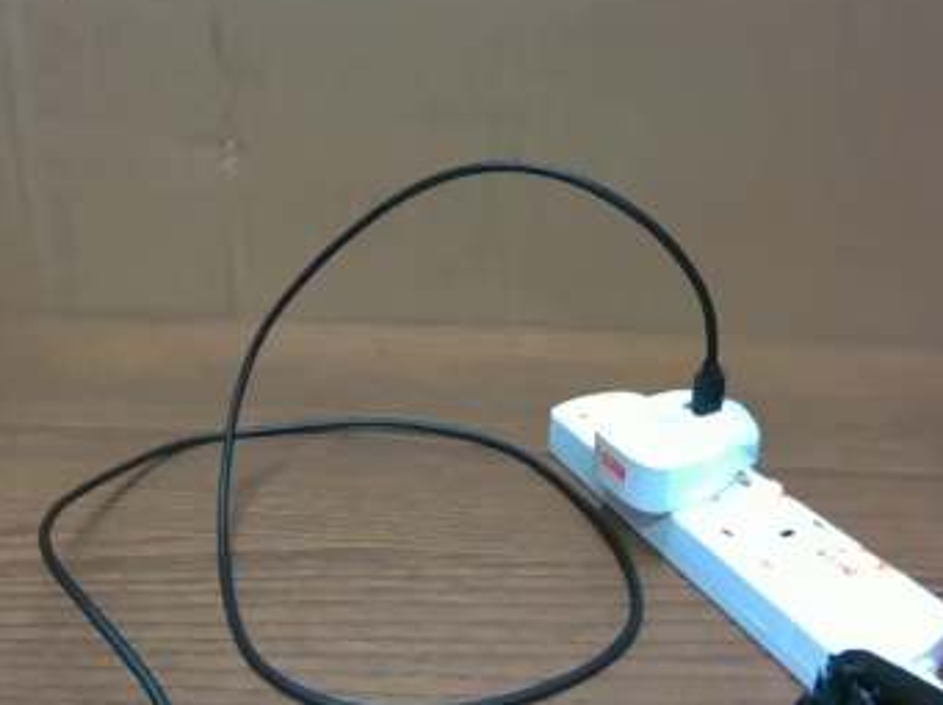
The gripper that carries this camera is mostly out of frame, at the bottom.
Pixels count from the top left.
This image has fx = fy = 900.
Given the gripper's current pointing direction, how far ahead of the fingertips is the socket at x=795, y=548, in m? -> Approximately 0.231 m
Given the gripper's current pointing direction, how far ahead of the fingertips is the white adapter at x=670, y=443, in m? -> Approximately 0.266 m
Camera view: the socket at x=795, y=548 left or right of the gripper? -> Right
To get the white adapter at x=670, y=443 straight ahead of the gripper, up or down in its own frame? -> Down
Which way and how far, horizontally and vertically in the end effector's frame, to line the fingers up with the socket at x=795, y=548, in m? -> 0.166 m to the right, then 0.149 m down
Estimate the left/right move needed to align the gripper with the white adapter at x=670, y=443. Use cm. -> 12.1 cm to the right
